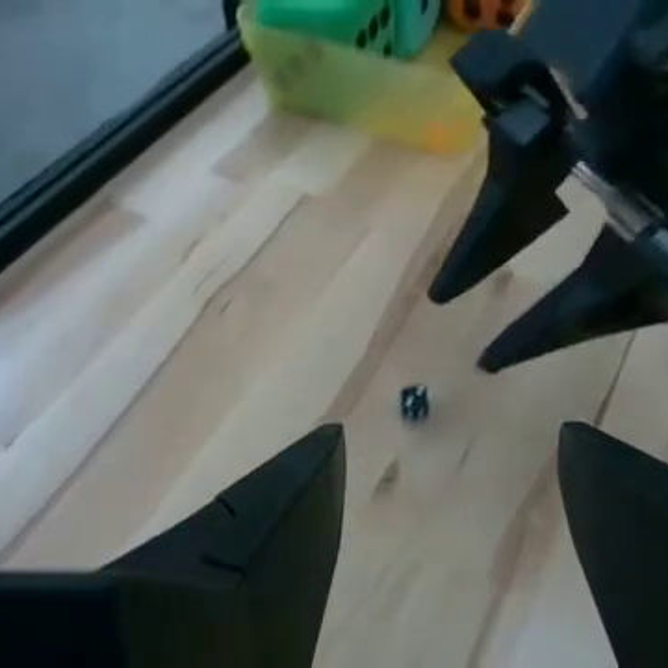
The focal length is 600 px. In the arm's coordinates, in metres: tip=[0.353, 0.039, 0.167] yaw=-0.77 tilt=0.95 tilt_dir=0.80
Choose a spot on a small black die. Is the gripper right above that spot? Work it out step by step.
Small black die: at (416, 396)
Going straight down, the gripper lands at: (422, 622)
Offset right in the image ≈ -0.002 m
Offset up in the image ≈ 0.108 m
Image right, in the arm's axes = (cos(yaw), sin(yaw)) = (cos(-0.77), sin(-0.77)) = (0.718, -0.696)
Image up, in the arm's axes = (-sin(yaw), cos(yaw)) = (0.696, 0.718)
Move = offset right × image right + offset up × image up = -0.002 × (0.718, -0.696) + 0.108 × (0.696, 0.718) = (0.074, 0.079) m
New position = tip + move = (0.353, 0.039) + (0.074, 0.079) = (0.427, 0.118) m
Length of the move = √(0.074² + 0.079²) = 0.108 m
Lined up (within 0.02 m)? 0.108 ≥ 0.02, so no
